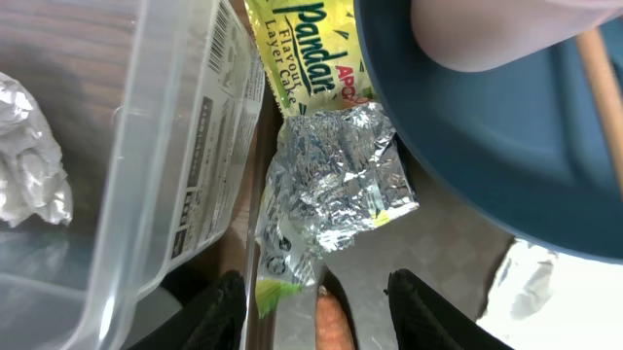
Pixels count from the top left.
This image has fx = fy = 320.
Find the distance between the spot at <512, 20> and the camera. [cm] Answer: 8.5 cm or so.
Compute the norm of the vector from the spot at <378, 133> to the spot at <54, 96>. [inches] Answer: About 7.1 in, straight-line.
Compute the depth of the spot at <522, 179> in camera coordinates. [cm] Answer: That's 14.7 cm.
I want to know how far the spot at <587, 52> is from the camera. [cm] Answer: The spot at <587, 52> sits about 12.4 cm away.
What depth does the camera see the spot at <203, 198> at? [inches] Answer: The camera is 4.7 in from the spot at <203, 198>.
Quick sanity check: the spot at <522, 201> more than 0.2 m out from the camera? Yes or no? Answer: no
